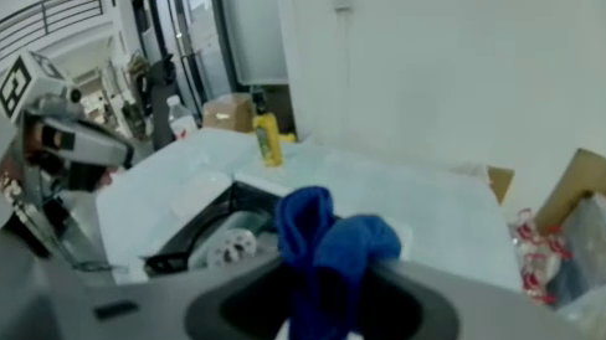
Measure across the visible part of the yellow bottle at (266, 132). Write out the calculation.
Real span ≈ 20.0 cm
Endpoints: (256, 91), (275, 166)
Apparent span = √((275 − 256)² + (166 − 91)²) = 77 px
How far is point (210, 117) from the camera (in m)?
1.419
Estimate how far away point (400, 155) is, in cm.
104.2
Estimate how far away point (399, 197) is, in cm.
37.1
